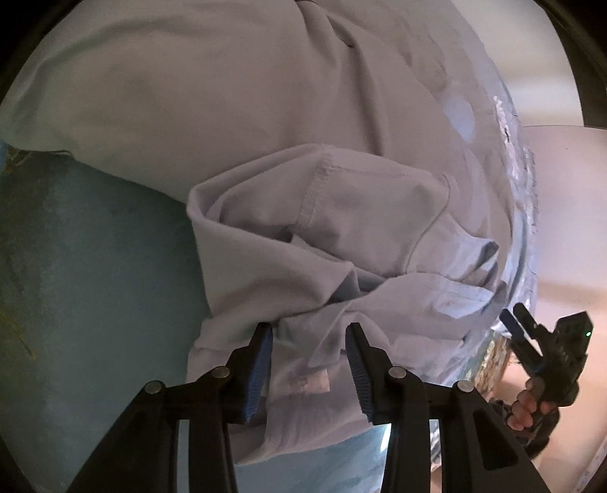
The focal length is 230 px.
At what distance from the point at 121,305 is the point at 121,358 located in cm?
3.7

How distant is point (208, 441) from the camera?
1.68 inches

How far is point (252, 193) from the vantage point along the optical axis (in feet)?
0.367

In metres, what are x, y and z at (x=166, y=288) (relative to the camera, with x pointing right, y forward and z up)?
(-0.080, 0.118, -0.016)

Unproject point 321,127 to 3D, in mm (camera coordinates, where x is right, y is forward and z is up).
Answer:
(10, 121, 78)

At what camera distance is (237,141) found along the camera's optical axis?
0.108 meters

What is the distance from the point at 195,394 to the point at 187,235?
8.9 centimetres

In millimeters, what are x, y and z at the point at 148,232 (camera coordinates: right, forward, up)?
(-88, 109, 15)

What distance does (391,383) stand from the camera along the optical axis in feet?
0.229

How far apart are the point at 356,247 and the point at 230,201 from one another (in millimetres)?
79

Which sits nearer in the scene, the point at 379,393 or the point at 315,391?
the point at 379,393

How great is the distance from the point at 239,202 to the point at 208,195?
0.053ft

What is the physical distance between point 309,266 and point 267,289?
2.5 centimetres

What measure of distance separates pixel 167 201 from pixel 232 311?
7.3 cm

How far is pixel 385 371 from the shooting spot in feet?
0.256

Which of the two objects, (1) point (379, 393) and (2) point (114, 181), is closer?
(1) point (379, 393)

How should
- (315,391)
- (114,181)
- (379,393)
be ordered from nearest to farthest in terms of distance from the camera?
(379,393)
(114,181)
(315,391)

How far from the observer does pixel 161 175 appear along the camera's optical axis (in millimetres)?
102

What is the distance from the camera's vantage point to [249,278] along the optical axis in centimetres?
11.3

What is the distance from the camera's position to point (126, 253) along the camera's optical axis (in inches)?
4.06

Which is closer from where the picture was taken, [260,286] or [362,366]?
[362,366]

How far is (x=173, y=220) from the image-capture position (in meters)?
0.116

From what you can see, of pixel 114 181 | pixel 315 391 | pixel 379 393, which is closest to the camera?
pixel 379 393
